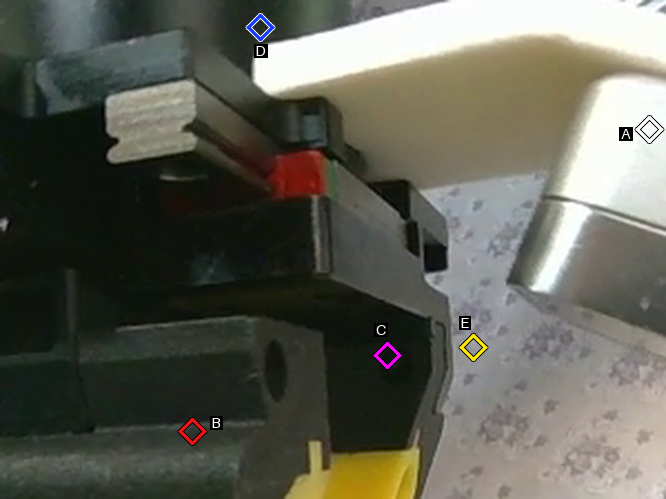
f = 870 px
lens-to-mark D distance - 0.11 metres
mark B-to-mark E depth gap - 0.75 metres
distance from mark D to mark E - 0.75 metres
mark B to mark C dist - 0.06 metres
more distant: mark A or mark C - mark C
